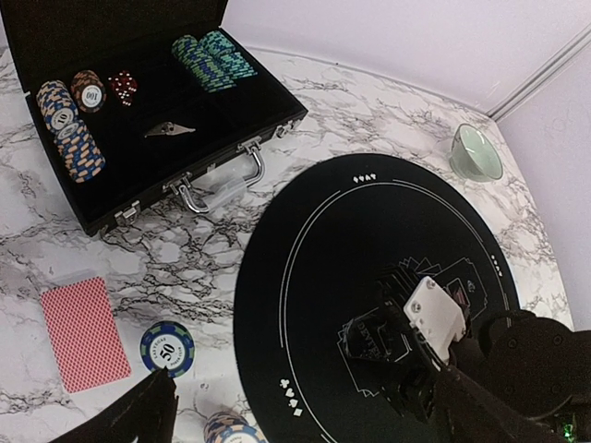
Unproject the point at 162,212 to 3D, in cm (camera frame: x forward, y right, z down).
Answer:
(29.5, -14.0, -1.5)

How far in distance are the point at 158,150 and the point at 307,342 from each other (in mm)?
255

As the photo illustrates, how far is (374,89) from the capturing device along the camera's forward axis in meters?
0.531

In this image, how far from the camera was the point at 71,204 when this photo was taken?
231mm

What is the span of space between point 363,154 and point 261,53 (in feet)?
0.783

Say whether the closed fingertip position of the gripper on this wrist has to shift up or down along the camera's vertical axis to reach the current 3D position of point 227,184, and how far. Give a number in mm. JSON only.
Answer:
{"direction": "up", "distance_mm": 99}

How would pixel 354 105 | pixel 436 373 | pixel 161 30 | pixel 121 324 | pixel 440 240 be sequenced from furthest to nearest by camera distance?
pixel 354 105 → pixel 440 240 → pixel 161 30 → pixel 121 324 → pixel 436 373

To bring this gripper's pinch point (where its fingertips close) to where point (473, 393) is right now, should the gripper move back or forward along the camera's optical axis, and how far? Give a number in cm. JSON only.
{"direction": "back", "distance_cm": 2.4}

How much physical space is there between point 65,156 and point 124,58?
0.157m

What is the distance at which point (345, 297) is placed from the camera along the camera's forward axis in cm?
33.3

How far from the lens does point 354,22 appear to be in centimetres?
45.7

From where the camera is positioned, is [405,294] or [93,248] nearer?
[405,294]

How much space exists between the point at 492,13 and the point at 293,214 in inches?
22.96

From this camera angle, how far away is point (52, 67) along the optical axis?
24.8 centimetres

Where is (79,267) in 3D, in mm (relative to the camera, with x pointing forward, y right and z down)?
(241, -207, 37)

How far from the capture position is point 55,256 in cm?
23.3

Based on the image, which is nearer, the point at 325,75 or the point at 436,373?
the point at 436,373

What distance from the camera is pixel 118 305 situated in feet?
0.799

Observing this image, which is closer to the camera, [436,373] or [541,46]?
[436,373]

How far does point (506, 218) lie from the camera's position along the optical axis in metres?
0.546

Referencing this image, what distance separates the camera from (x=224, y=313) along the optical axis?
11.02 inches

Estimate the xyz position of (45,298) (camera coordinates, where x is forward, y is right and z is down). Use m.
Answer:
(0.202, -0.221, 0.061)

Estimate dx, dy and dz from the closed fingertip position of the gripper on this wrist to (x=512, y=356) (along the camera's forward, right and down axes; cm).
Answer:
(4.7, 11.9, 2.0)

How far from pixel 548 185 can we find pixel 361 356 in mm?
712

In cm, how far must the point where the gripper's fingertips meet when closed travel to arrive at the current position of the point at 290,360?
20.4

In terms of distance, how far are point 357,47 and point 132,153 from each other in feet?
1.465

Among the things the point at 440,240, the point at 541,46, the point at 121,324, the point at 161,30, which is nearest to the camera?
the point at 121,324
